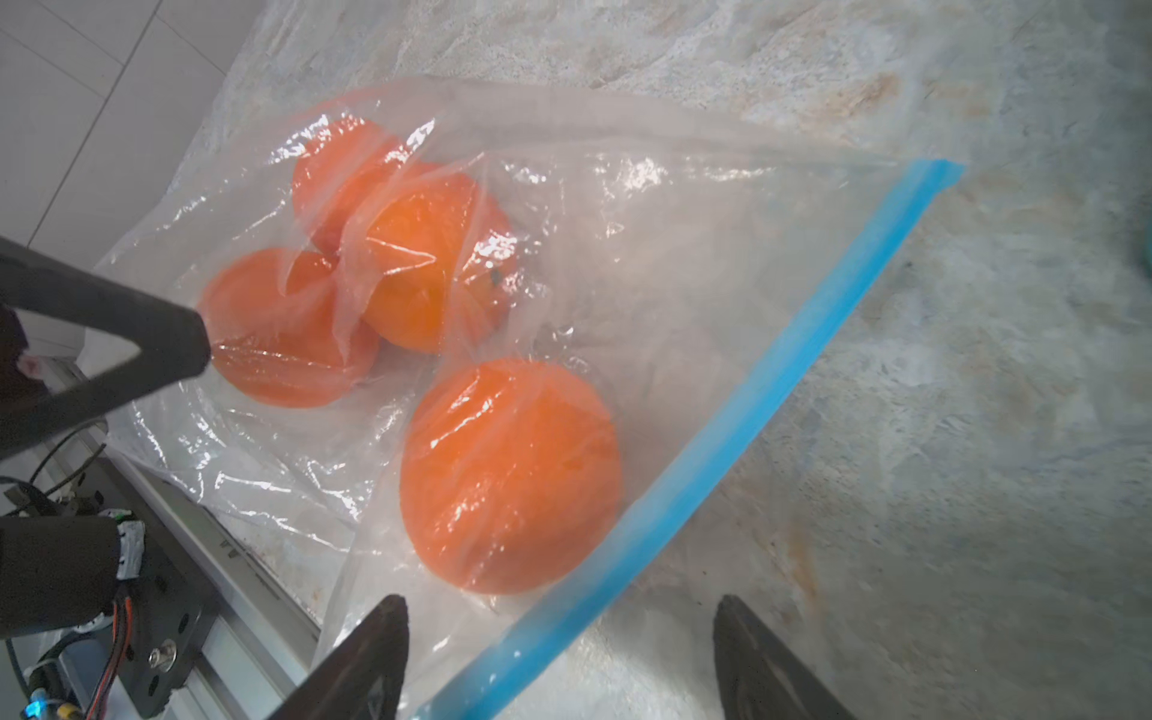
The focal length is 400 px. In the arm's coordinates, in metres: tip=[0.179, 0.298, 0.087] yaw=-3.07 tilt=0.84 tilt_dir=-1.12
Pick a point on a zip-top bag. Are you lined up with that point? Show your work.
Zip-top bag: at (622, 248)
Where the gripper would land, going straight down: (637, 570)
Error right in the image ≈ 0.001 m
Error up in the image ≈ 0.139 m
Image right, in the arm's axes = (cos(yaw), sin(yaw)) = (cos(-3.07), sin(-3.07)) = (-0.997, -0.072)
Image up, in the arm's axes = (-sin(yaw), cos(yaw)) = (0.072, -0.997)
Move = error right * image right + error up * image up = 0.001 * (-0.997, -0.072) + 0.139 * (0.072, -0.997) = (0.009, -0.139) m
New position = tip + move = (0.179, 0.298) + (0.009, -0.139) = (0.188, 0.159) m
Distance to move = sqrt(0.009^2 + (-0.139)^2) = 0.139 m
Lined up (within 0.02 m)? 0.139 >= 0.02, so no
